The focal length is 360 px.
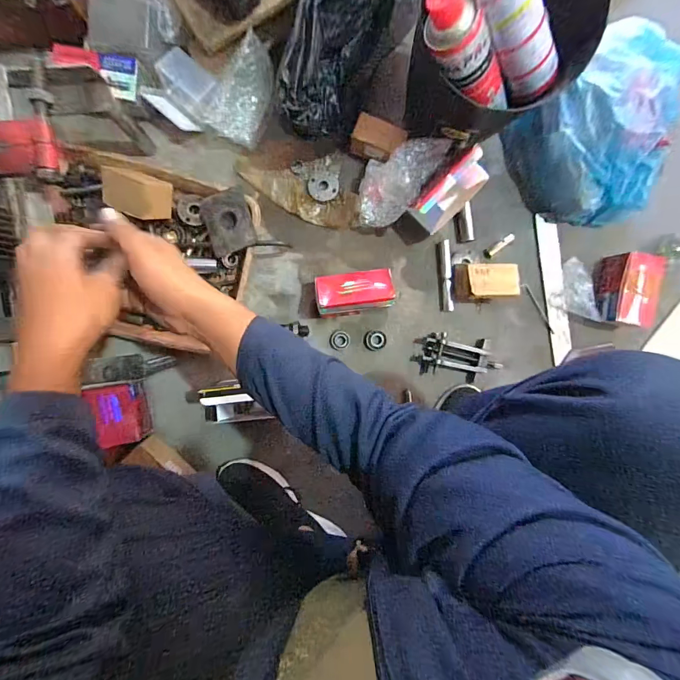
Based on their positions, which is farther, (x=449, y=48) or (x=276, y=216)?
(x=276, y=216)

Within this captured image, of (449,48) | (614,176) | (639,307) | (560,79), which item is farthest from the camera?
(639,307)

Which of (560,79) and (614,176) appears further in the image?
(614,176)

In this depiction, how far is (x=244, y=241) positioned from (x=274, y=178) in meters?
0.14

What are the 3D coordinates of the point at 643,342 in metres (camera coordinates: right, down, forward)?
(0.581, 0.006, 0.696)

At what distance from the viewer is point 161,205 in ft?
1.94

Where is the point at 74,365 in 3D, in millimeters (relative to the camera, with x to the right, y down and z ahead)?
(-224, 22, 307)

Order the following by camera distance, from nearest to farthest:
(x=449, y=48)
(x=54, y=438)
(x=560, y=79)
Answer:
(x=54, y=438) < (x=449, y=48) < (x=560, y=79)

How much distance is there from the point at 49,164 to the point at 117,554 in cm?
44.3

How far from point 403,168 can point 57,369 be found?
50.3cm

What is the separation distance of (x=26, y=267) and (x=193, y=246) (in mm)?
355

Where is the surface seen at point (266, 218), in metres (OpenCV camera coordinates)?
(-0.131, -0.218, 0.651)

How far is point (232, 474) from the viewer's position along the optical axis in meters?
0.66

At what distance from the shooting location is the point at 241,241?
23.76 inches

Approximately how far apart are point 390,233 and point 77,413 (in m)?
0.54

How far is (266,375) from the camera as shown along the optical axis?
371 millimetres

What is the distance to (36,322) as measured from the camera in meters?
0.29

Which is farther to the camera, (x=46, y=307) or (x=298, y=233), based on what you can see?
(x=298, y=233)

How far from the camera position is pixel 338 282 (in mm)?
604

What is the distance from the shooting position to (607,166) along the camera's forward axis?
0.58 m

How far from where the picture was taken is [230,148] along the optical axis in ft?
2.10

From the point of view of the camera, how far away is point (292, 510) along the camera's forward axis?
0.63 meters

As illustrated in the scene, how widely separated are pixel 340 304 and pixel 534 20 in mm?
427
